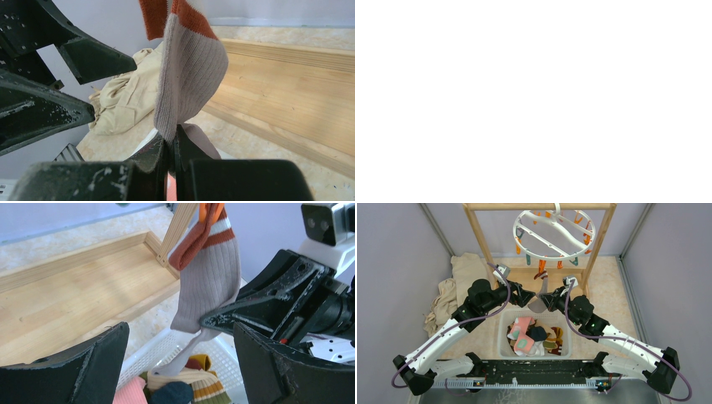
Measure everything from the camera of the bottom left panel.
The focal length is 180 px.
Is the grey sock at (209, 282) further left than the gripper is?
no

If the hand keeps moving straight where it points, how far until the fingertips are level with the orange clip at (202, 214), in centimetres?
5.6 cm

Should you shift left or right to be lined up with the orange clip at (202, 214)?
right

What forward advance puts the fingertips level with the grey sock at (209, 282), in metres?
0.052 m

